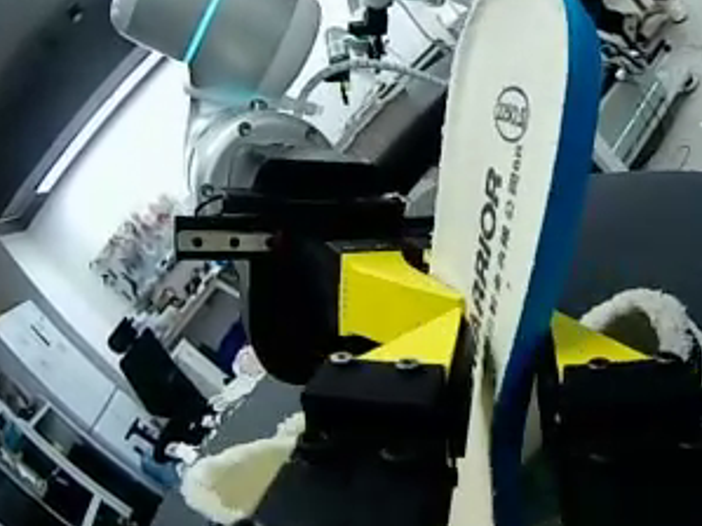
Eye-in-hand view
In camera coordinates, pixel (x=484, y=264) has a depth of 0.1m.
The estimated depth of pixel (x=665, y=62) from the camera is 1.8m.
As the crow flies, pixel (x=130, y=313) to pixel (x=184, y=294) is 0.7m.
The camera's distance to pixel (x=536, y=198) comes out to 0.1m.
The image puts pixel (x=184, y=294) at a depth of 4.7m.
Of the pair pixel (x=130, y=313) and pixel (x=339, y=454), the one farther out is pixel (x=130, y=313).
